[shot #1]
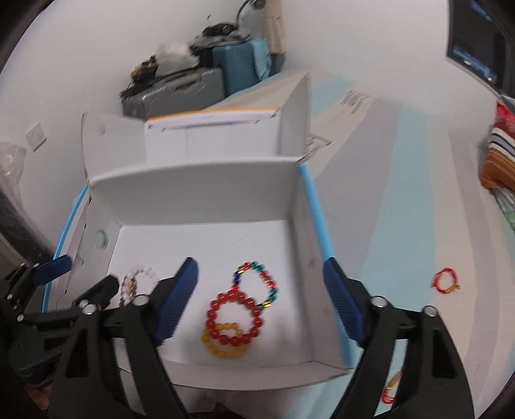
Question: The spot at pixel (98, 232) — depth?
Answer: 24.5 cm

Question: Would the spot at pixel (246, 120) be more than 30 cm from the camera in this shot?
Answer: Yes

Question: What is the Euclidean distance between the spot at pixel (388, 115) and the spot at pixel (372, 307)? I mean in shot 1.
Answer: 93.2 cm

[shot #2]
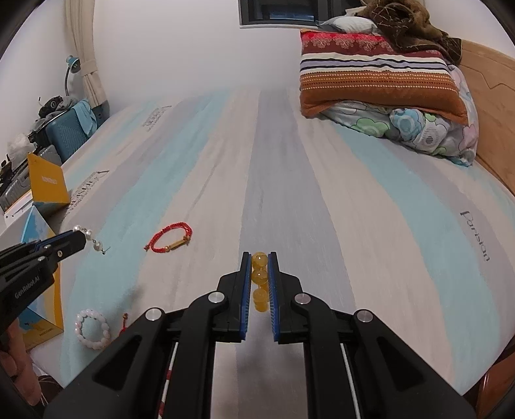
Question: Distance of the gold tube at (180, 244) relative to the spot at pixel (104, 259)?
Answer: 15.4 cm

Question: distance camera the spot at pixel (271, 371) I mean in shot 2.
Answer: 16.4 cm

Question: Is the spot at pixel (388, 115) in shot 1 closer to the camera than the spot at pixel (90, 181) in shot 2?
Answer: No

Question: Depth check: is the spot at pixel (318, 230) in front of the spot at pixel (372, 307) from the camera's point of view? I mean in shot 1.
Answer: No

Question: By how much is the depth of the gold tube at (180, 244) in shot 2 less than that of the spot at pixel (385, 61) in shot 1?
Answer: 39.9 cm

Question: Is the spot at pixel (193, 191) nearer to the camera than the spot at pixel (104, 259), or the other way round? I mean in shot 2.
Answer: The spot at pixel (104, 259)

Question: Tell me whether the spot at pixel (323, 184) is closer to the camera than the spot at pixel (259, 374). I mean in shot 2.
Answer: No

